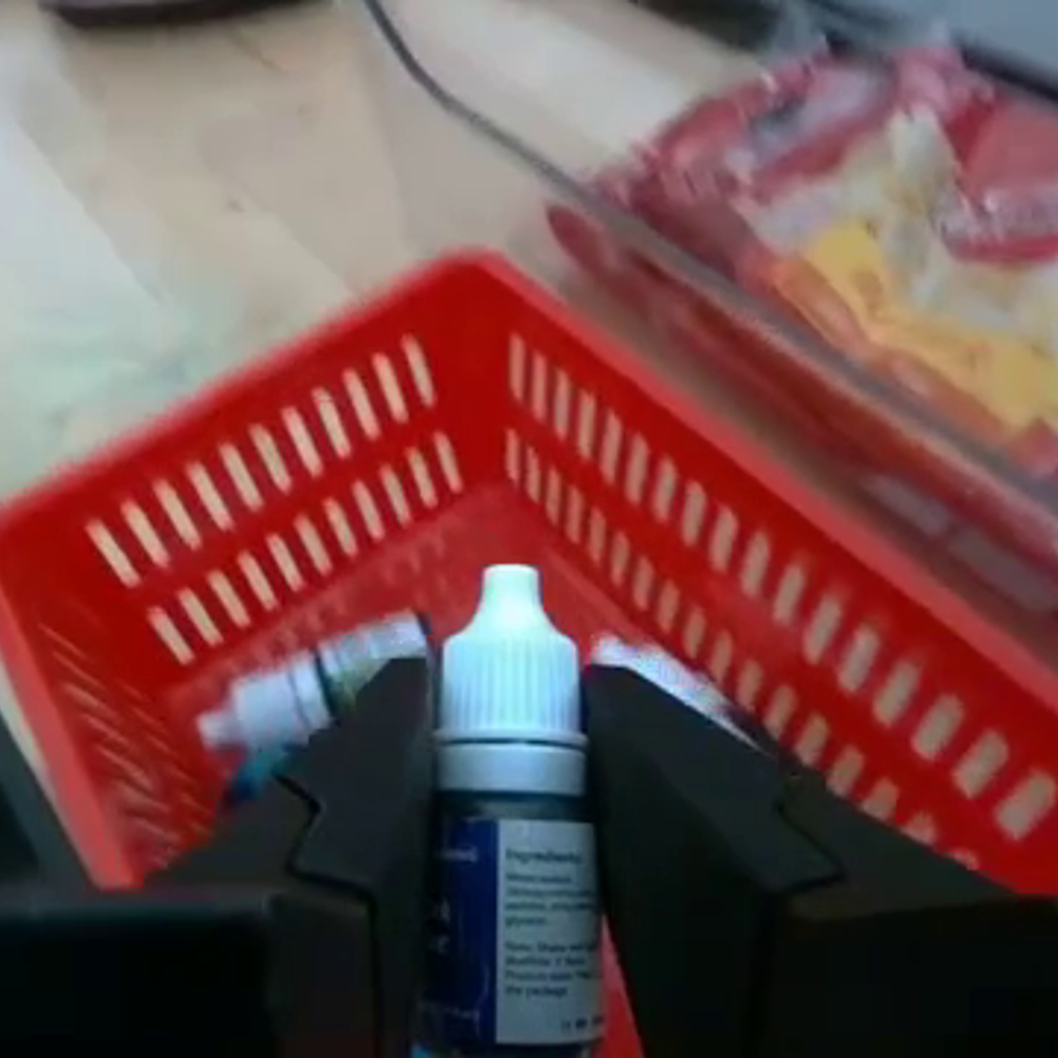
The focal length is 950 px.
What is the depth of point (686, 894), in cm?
7.2
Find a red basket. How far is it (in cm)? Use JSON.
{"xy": [451, 439], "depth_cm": 20.7}
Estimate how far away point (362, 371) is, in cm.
18.8
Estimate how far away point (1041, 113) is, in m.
0.22
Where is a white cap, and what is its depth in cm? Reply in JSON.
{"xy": [509, 656], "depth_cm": 9.3}
